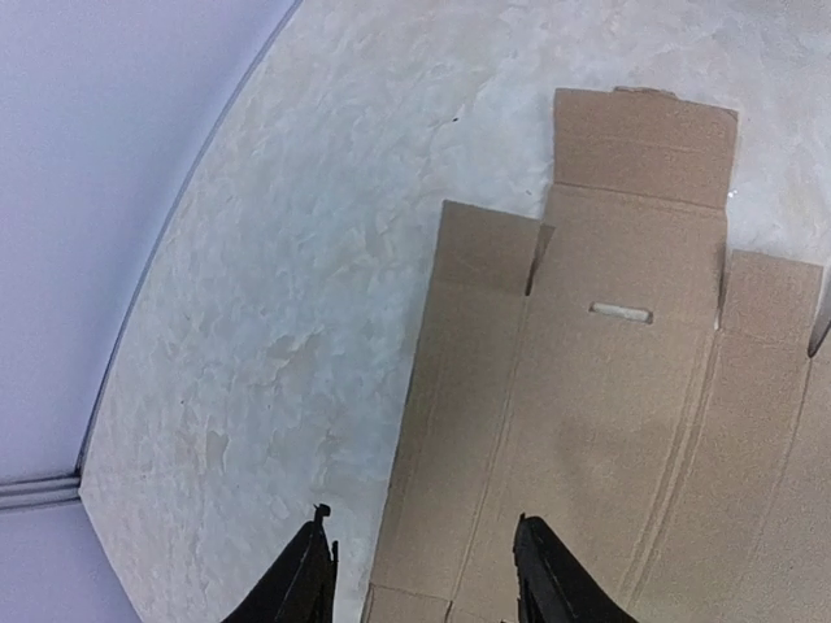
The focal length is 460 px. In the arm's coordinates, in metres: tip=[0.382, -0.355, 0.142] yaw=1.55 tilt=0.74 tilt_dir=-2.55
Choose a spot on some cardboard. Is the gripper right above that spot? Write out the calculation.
Cardboard: at (581, 399)
Going straight down, the gripper lands at: (551, 445)
Offset right in the image ~ 0.016 m
Offset up in the image ~ 0.023 m
Image right, in the arm's axes = (cos(yaw), sin(yaw)) = (cos(1.55), sin(1.55)) = (0.021, 1.000)
Image up, in the arm's axes = (-sin(yaw), cos(yaw)) = (-1.000, 0.021)
Move = offset right * image right + offset up * image up = 0.016 * (0.021, 1.000) + 0.023 * (-1.000, 0.021) = (-0.023, 0.016) m
Goal = tip + move = (0.382, -0.355) + (-0.023, 0.016) = (0.359, -0.339) m
Length of the move = sqrt((-0.023)**2 + 0.016**2) = 0.028 m
Lined up (within 0.02 m)? 0.028 >= 0.02, so no
